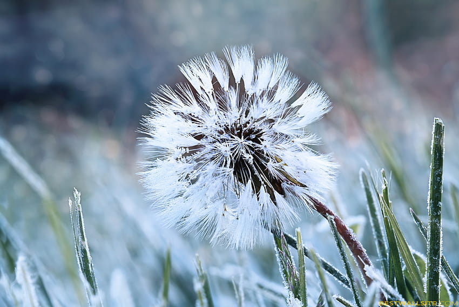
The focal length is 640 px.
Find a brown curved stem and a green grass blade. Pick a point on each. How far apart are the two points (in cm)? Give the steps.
Brown curved stem: at (347, 238), depth ≈ 12.8 cm
Green grass blade: at (435, 212), depth ≈ 11.9 cm
Difference in the image plane ≈ 1.6 cm
Depth difference = 12.8 - 11.9 = 0.9 cm
Straight-line distance = √(difference in the image plane² + depth difference²) = √(1.6² + 0.9²) = 1.8 cm
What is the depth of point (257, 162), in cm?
13.3
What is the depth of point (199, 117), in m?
0.139
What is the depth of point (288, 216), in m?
0.131
